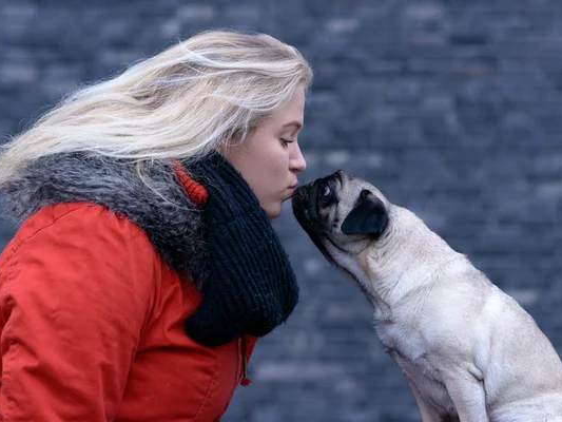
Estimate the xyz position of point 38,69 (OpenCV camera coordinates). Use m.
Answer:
(-1.51, -0.88, 5.48)

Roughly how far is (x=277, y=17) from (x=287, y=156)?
2.94 m

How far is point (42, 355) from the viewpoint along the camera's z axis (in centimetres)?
208

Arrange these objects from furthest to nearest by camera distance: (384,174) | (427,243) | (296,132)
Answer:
(384,174) > (427,243) > (296,132)

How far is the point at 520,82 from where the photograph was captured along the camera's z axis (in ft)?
17.5

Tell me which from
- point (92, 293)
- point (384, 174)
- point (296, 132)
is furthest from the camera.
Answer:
point (384, 174)

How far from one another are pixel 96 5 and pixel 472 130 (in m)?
2.45

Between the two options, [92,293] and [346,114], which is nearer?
[92,293]

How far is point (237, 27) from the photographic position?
17.6 ft

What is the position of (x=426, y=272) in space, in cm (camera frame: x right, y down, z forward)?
(53, 22, 316)

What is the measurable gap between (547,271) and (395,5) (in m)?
1.88

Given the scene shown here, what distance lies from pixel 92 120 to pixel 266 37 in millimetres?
628

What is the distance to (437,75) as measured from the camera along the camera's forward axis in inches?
212

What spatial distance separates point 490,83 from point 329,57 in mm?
1002

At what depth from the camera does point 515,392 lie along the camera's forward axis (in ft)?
9.71

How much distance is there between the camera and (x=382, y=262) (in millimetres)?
3231

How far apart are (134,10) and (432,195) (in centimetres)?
217

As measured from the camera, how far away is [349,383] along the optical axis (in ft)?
18.0

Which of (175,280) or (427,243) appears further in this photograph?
(427,243)

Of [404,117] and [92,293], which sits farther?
[404,117]

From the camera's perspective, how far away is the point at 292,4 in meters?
5.40

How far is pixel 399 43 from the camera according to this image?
5.39 m

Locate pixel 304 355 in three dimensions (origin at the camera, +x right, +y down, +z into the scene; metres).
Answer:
(0.15, 0.90, 5.48)
